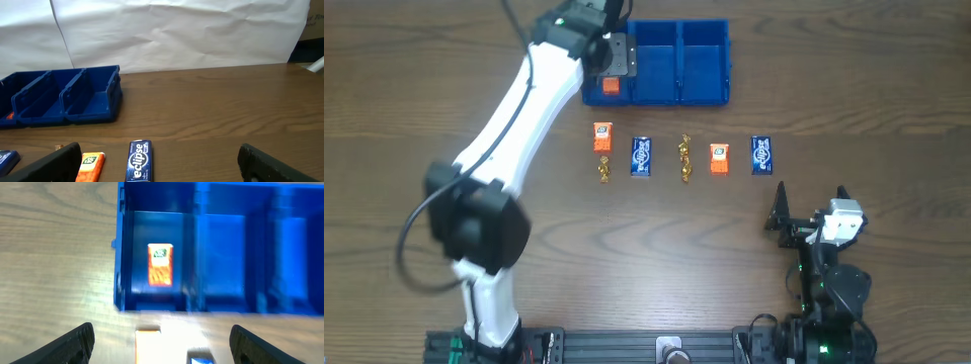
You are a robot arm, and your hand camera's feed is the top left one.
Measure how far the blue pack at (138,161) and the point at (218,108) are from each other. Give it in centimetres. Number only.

24.0

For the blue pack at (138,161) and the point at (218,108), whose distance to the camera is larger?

point at (218,108)

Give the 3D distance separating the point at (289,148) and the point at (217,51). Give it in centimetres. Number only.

39.5

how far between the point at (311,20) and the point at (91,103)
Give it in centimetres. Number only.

87.9

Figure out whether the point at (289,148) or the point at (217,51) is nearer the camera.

point at (289,148)

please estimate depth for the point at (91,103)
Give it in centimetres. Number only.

45.4

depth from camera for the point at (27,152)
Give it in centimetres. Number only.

31.9

